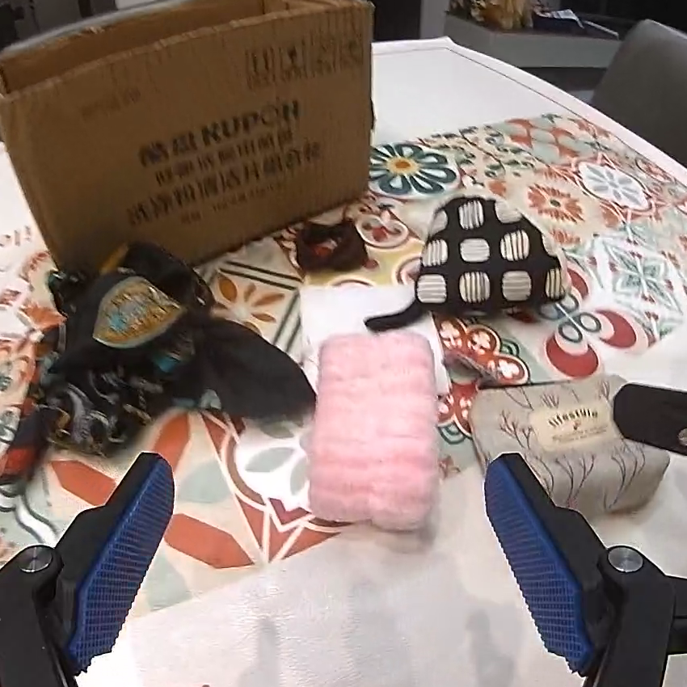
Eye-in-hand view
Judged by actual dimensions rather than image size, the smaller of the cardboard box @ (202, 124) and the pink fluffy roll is the pink fluffy roll.
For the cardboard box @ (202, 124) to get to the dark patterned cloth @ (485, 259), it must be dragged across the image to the right.
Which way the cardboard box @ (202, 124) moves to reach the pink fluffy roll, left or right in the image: right.
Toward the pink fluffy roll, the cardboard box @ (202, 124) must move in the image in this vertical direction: down.
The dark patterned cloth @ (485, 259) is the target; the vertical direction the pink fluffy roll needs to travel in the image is up.
